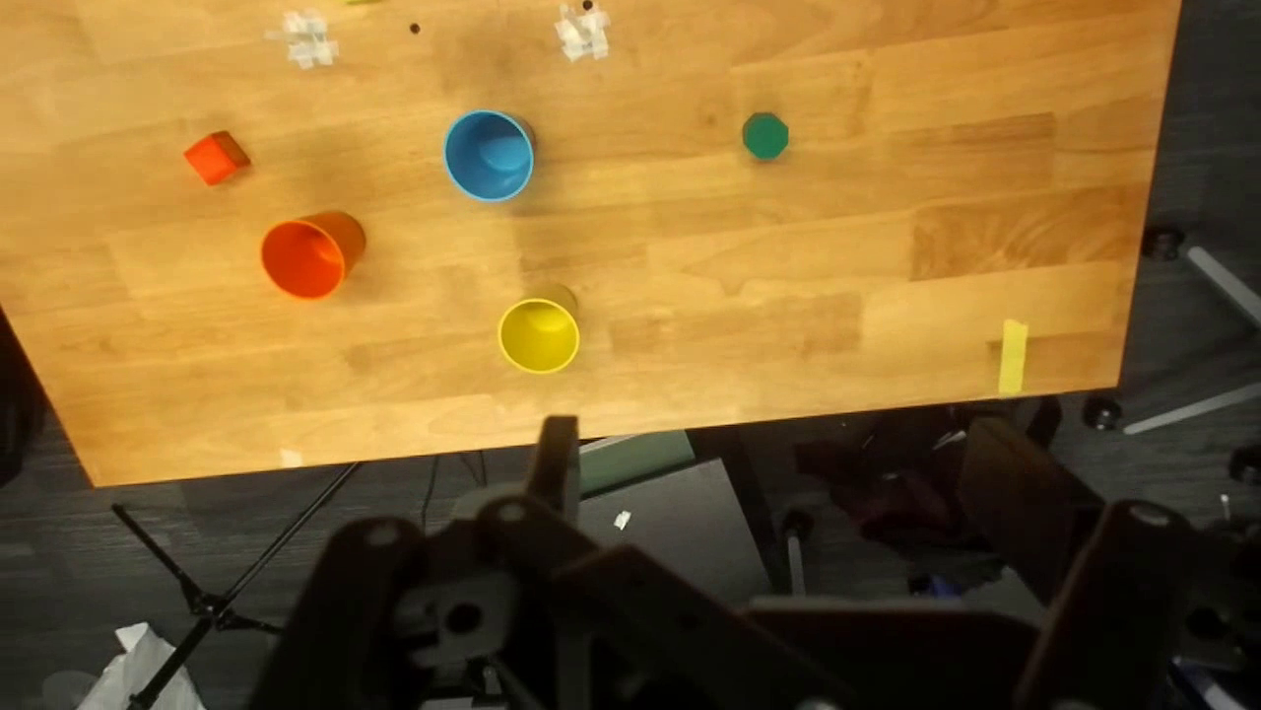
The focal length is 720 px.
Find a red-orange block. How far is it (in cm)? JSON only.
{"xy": [217, 156], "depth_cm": 67.8}
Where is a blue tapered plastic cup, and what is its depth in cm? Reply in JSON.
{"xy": [488, 149], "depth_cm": 70.0}
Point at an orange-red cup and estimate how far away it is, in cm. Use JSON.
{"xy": [303, 238], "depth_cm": 71.8}
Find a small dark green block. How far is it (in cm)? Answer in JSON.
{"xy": [763, 126], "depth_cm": 65.5}
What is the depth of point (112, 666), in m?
1.829
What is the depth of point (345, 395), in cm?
82.3
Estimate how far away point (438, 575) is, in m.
0.110
